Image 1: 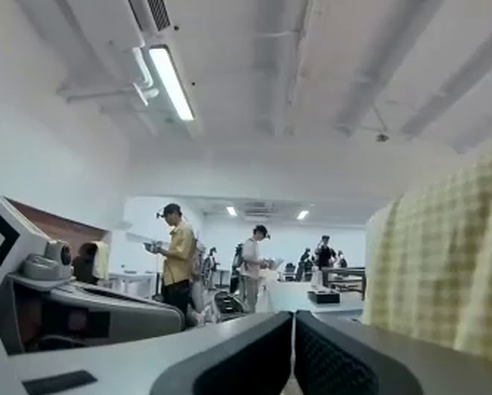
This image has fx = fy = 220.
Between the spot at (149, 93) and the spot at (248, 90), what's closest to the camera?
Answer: The spot at (149, 93).
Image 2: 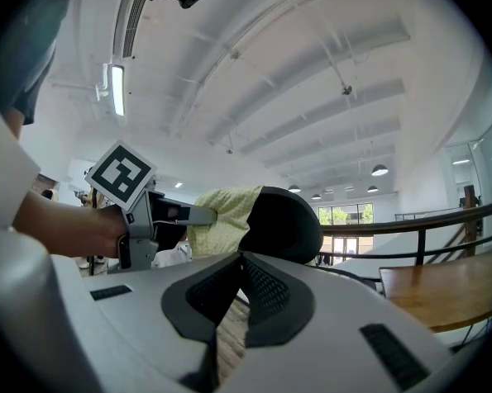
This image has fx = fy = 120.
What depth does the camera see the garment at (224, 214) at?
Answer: 0.6 ft.
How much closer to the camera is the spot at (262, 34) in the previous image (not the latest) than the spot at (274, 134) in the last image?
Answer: 4.4 ft.
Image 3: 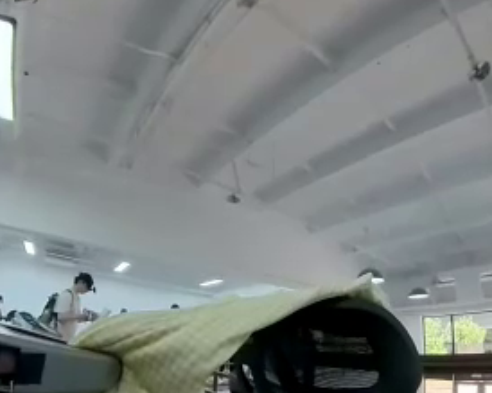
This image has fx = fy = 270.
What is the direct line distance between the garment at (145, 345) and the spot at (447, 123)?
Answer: 13.0 ft.
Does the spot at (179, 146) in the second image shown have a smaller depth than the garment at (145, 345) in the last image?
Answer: Nope.
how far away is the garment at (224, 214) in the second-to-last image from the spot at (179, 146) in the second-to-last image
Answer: 13.9 ft.
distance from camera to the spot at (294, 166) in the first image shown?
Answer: 13.3 ft.
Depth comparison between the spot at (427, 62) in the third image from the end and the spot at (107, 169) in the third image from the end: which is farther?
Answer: The spot at (107, 169) in the third image from the end.
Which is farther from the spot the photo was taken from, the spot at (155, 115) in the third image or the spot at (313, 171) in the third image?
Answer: The spot at (313, 171) in the third image.
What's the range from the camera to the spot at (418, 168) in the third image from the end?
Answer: 11.8 ft.
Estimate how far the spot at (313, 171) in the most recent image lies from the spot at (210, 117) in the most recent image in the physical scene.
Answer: 5.8 ft.
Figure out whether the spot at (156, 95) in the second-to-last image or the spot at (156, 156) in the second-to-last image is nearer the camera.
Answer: The spot at (156, 95) in the second-to-last image.
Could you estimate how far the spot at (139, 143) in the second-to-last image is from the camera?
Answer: 9.3 ft.
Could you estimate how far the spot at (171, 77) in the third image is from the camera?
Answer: 8.8 ft.
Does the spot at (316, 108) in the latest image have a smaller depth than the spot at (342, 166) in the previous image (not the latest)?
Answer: Yep.
